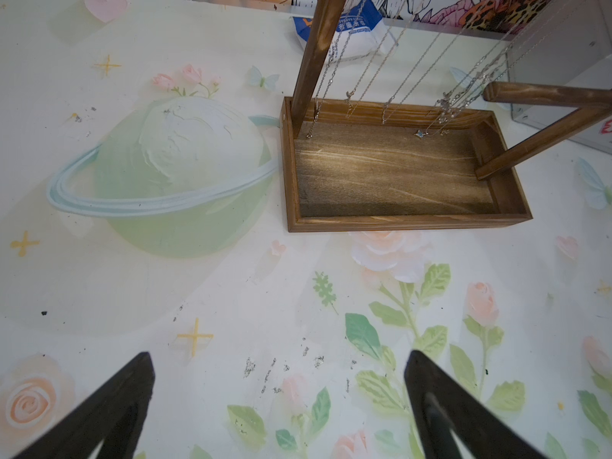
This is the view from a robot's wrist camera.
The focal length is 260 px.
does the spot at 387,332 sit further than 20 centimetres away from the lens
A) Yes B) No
A)

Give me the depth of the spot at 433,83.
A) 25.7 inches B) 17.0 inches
B)

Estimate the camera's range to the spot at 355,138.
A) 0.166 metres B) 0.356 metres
B)

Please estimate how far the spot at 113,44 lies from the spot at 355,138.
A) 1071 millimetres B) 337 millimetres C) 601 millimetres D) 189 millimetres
B)

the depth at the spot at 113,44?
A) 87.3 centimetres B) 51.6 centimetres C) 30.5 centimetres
C)

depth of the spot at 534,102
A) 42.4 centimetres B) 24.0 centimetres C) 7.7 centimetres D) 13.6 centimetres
B)

